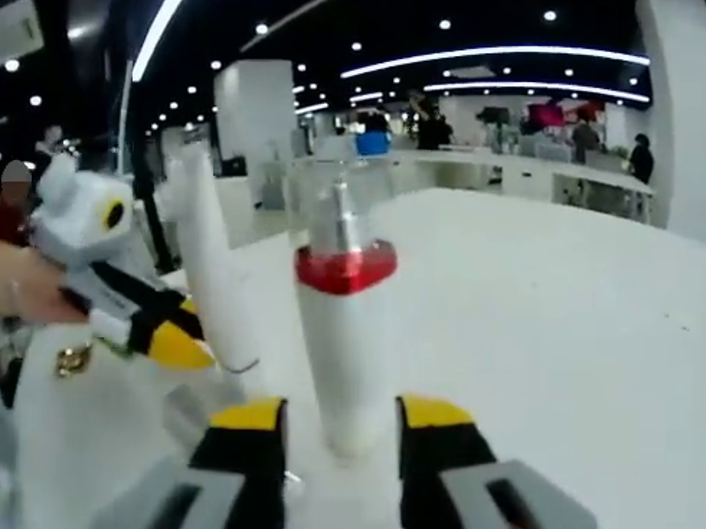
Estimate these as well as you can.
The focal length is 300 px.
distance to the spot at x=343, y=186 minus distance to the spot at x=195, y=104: -433.4 cm
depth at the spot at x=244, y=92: 385.1 cm
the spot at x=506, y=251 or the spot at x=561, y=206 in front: the spot at x=506, y=251
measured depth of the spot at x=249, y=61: 373.8 cm
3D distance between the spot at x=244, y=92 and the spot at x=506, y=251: 467.9 cm
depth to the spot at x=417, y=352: 25.6 cm
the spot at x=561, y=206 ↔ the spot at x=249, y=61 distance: 480.2 cm
